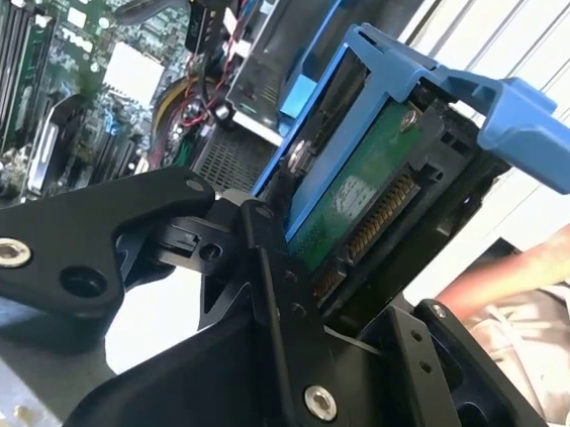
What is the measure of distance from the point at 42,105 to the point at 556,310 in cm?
83.4

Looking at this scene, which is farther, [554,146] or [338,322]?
[338,322]

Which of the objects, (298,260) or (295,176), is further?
(295,176)

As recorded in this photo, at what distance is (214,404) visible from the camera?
0.210 ft

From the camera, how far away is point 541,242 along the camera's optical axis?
61.8cm

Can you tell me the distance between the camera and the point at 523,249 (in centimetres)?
63.4

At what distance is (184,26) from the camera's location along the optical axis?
0.36 m

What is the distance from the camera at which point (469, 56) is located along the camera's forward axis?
375 mm

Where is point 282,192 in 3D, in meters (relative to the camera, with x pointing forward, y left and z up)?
(0.145, 0.001, 0.008)

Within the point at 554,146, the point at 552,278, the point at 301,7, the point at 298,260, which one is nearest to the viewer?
the point at 554,146

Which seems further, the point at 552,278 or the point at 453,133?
the point at 552,278

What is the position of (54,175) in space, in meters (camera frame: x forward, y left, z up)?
(0.403, 0.230, 0.038)

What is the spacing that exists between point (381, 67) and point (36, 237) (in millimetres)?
98

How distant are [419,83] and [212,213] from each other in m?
0.07

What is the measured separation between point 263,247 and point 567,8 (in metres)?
0.41

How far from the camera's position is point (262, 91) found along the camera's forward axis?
30.3 centimetres

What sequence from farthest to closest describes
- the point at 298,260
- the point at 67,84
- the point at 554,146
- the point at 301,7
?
the point at 67,84, the point at 301,7, the point at 298,260, the point at 554,146

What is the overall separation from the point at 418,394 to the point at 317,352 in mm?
23

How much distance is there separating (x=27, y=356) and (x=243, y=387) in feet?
0.11

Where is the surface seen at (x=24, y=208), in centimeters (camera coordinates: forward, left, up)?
(7.4, 4.8, 0.1)

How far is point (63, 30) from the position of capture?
0.36 meters

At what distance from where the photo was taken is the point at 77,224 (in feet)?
0.25

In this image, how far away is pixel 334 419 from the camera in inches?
2.47
